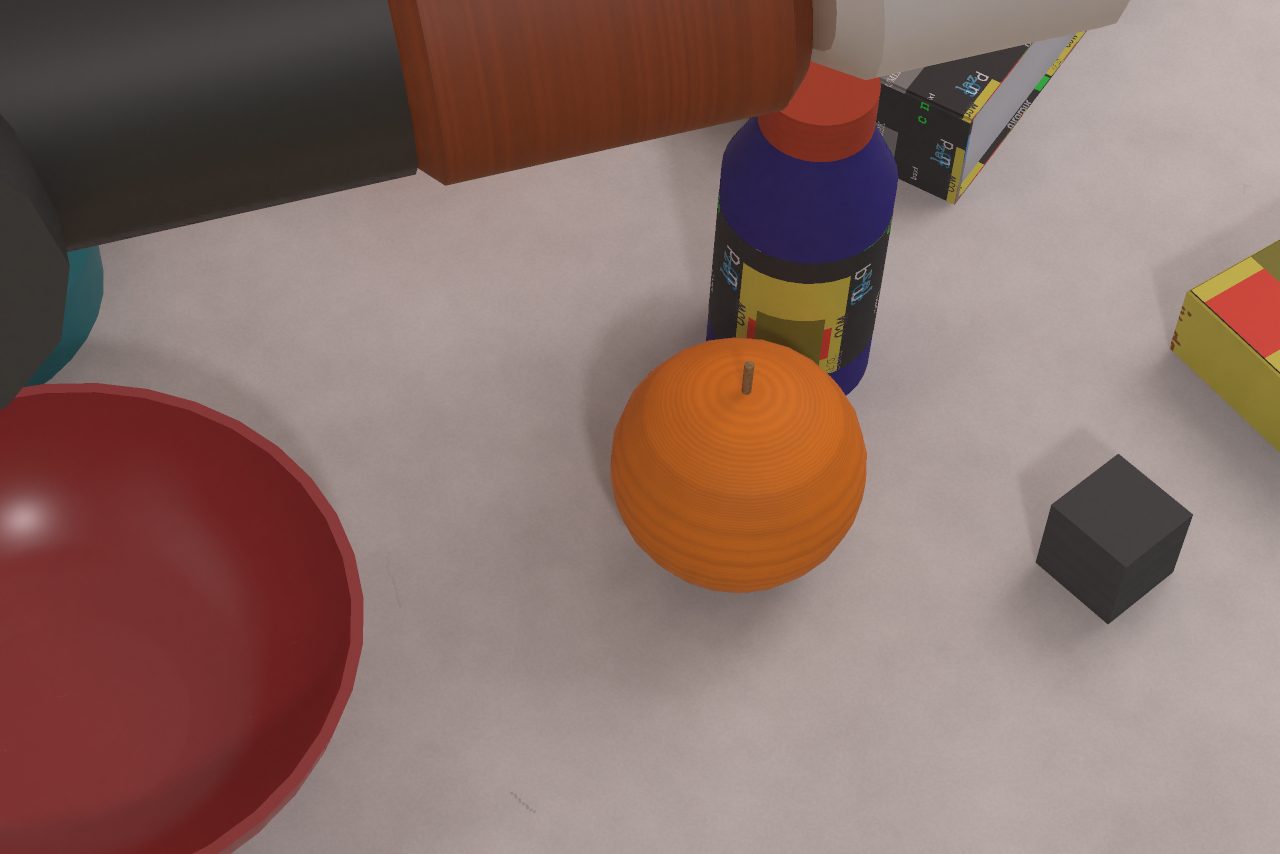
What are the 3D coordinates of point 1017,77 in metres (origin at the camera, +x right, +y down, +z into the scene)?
(0.113, -0.104, 0.772)

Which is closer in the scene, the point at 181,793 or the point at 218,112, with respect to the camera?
the point at 218,112

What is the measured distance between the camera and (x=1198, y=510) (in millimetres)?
700

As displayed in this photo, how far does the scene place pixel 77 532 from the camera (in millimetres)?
667

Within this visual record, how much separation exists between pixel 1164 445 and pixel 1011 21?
17.17 inches

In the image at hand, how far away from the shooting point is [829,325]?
689 millimetres

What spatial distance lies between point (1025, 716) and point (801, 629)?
6.1 cm

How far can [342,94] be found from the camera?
293 mm

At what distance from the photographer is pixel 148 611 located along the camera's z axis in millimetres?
662

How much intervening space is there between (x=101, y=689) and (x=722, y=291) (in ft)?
0.633

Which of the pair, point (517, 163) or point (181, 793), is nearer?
point (517, 163)

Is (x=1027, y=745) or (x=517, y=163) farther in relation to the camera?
(x=1027, y=745)

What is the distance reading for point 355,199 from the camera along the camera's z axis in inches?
29.89

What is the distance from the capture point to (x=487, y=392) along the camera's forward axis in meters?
0.716

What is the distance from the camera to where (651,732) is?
25.62 inches

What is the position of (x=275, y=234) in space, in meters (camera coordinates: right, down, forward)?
(-0.105, -0.056, 0.750)

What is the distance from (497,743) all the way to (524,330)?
0.444 feet
